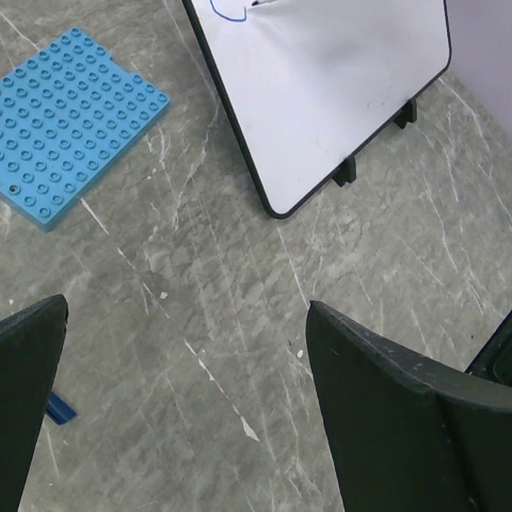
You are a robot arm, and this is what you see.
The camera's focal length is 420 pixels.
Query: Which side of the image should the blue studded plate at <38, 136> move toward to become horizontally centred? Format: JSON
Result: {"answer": "right"}
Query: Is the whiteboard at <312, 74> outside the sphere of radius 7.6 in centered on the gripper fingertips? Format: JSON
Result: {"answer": true}
